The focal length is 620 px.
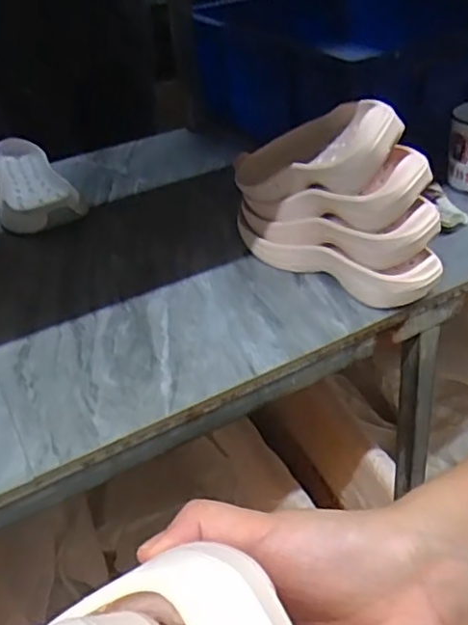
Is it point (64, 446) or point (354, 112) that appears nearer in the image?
point (64, 446)

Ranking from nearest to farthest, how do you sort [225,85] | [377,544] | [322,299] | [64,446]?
[377,544] → [64,446] → [322,299] → [225,85]

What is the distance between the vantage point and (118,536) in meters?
1.101

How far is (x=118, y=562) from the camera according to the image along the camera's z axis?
111.8cm

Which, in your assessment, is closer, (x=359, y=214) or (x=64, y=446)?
(x=64, y=446)

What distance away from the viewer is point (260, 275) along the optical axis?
0.706m

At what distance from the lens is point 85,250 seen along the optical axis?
2.632ft

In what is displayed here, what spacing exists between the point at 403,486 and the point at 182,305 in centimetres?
38.0

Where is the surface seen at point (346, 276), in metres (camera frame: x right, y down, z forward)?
(0.119, -0.037, 0.644)

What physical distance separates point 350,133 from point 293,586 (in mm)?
468

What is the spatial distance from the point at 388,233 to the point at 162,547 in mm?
416

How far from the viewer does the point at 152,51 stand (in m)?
1.529

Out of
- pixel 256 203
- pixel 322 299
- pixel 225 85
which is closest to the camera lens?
pixel 322 299

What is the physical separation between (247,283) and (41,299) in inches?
9.44

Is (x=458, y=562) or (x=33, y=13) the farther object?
(x=33, y=13)

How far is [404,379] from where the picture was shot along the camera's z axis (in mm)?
708

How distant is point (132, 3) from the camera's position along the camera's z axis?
54.10 inches

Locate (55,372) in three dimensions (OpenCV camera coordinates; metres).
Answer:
(-0.167, 0.057, 0.599)

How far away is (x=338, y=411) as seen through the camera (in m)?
1.012

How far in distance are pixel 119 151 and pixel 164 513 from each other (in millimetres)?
636

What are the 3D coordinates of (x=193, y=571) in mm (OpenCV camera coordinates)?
(-12, 78, 187)

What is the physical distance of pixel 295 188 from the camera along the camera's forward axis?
0.644 meters

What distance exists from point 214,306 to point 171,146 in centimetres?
50.2
